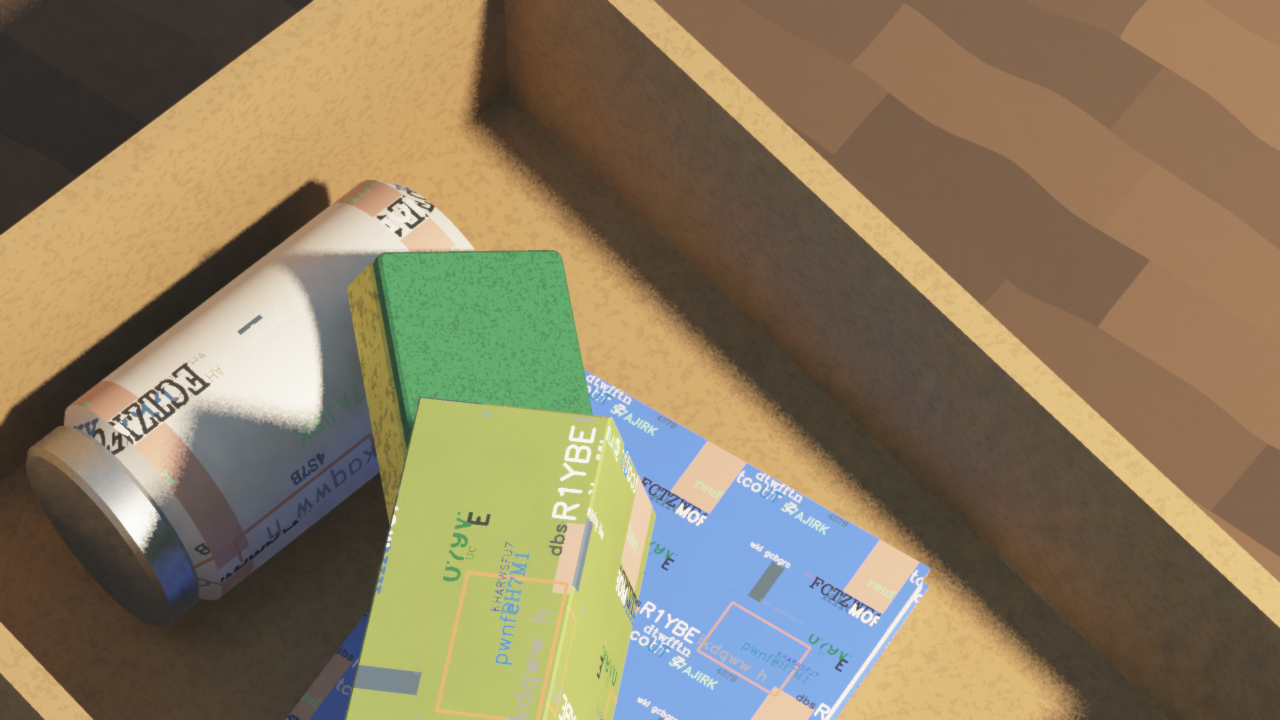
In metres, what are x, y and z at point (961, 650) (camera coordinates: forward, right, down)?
(1.883, 0.102, 0.092)

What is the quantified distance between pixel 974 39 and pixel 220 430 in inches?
12.49

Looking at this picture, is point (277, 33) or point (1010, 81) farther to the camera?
point (1010, 81)

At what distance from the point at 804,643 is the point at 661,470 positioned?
7.7cm

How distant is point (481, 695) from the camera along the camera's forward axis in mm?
1700

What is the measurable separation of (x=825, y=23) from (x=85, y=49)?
0.249 meters

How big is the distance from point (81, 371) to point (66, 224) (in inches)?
3.48

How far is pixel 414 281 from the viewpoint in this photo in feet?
6.003

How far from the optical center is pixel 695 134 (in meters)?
1.877

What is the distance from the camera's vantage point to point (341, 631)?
1888mm

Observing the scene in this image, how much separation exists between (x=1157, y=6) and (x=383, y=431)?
340 mm

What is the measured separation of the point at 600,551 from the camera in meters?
1.735

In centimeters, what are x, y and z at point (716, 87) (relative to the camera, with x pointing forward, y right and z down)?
(184.8, 2.4, -8.5)

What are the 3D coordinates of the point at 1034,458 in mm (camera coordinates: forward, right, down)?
(1824, 121, 30)

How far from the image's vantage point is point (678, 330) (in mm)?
1941

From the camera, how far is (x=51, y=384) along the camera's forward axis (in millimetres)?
1894

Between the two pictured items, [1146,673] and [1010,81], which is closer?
[1146,673]

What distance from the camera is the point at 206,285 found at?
1.924 meters

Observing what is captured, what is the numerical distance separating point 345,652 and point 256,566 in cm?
3.9

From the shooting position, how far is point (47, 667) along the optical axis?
1.883 meters
